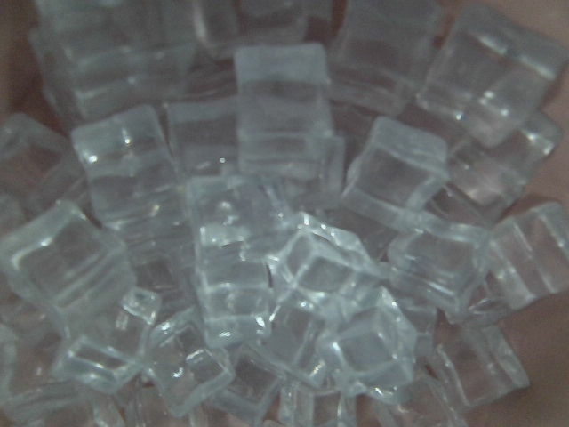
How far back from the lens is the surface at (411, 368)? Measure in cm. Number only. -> 13.0
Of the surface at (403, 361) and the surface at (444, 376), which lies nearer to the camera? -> surface at (403, 361)
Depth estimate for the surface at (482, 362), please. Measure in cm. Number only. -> 15.9
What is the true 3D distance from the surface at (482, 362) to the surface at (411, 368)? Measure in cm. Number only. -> 4.8
